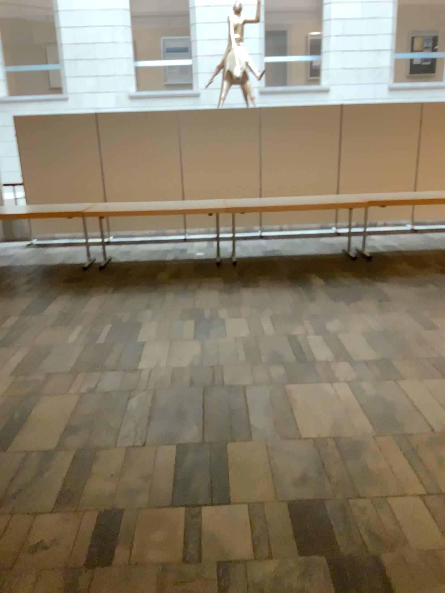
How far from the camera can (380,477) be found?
2.29 m

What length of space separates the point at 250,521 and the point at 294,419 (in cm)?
82

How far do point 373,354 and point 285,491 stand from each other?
164 cm

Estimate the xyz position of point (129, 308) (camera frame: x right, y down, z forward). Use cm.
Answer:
(-89, 13, 474)

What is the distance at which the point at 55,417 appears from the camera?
113 inches

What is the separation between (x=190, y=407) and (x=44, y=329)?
75.5 inches

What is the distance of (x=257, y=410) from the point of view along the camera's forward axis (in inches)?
113

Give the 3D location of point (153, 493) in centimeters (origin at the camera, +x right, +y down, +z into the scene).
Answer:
(-32, 89, 223)

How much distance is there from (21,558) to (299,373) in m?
1.98

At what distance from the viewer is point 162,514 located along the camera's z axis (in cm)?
210

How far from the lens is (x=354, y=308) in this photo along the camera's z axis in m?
4.53

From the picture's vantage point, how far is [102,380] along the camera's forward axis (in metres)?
3.30

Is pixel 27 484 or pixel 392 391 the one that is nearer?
pixel 27 484

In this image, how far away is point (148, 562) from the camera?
186 cm

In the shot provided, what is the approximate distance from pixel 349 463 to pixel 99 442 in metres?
1.28

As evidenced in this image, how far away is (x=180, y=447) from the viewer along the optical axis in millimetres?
2559

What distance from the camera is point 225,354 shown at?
12.0 feet

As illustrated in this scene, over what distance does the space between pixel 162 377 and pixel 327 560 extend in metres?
1.72

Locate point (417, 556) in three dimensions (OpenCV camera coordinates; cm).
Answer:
(73, 98, 186)
